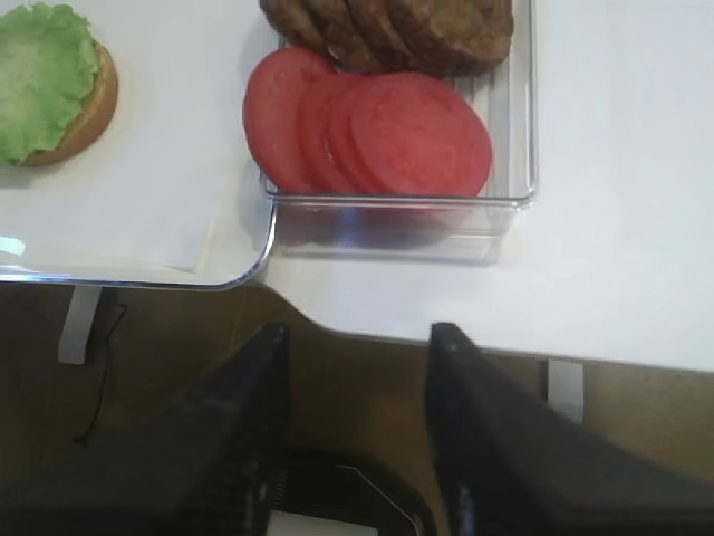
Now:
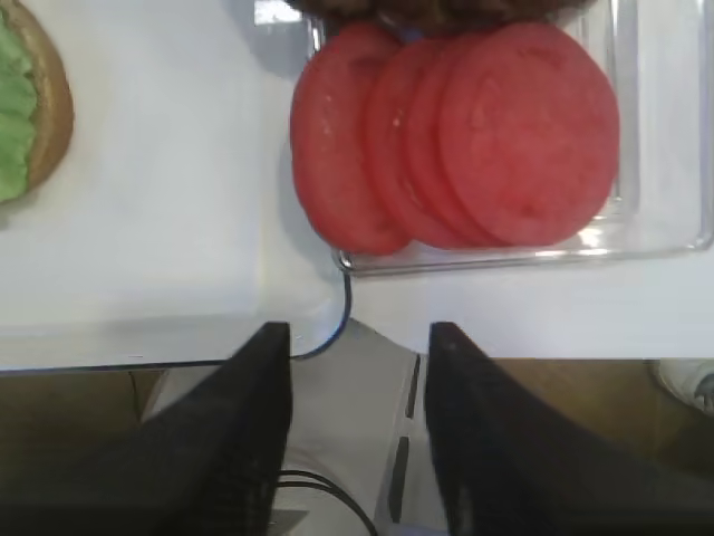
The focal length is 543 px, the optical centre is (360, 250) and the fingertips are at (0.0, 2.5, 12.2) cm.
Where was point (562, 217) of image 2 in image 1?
[442, 191]
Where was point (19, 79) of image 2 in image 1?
[86, 76]
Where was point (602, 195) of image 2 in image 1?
[474, 191]
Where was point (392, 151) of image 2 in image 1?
[318, 120]
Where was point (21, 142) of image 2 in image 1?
[69, 114]
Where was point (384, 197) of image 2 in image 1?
[307, 147]
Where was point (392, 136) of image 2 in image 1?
[319, 112]
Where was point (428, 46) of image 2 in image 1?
[358, 77]
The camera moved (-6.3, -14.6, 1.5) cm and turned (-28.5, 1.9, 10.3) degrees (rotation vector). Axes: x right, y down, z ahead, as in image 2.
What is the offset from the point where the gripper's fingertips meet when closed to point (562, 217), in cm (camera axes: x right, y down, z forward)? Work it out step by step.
In image 1: (442, 191)
Lens distortion: small
Corrected for the turn = (442, 191) rotated by (28.5, -1.9, -10.3) degrees = (397, -140)
Shift in y = -140 - 217 = -357 px
Pixels from centre = -140 - 250 = -390 px
Depth = (focal length × move down - pixels from centre × move ahead) / shift = (543 × (-14.6) - (-390) × 1.5) / (-357) = (-7927.8 - (-585)) / (-357) = -7342.8 / (-357) = 20.6 cm
Right of the camera = (x - centre x) × depth / focal length = (562 - 360) × 20.6 / 543 = 7.7 cm
Down from the camera = (y - centre y) × depth / focal length = (217 - 250) × 20.6 / 543 = -1.3 cm
From the fingertips = (right, down, depth) - fingertips = (7.7, -1.3, 20.6) - (0.0, 2.5, 12.2) = (7.7, -3.8, 8.4) cm
Between the fingers? no
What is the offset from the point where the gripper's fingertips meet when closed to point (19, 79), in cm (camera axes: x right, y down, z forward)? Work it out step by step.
In image 1: (86, 76)
Lens distortion: small
Corrected for the turn = (86, 76) rotated by (28.5, -1.9, -10.3) degrees = (-103, -238)
Shift in y = -238 - 79 = -317 px
Pixels from centre = -238 - 250 = -488 px
Depth = (focal length × move down - pixels from centre × move ahead) / shift = (543 × (-14.6) - (-488) × 1.5) / (-317) = (-7927.8 - (-732)) / (-317) = -7195.8 / (-317) = 22.7 cm
Right of the camera ≈ -14.1 cm
Down from the camera ≈ -7.1 cm
From the fingertips = (right, down, depth) - fingertips = (-14.1, -7.1, 22.7) - (0.0, 2.5, 12.2) = (-14.1, -9.6, 10.5) cm
Between the fingers? no
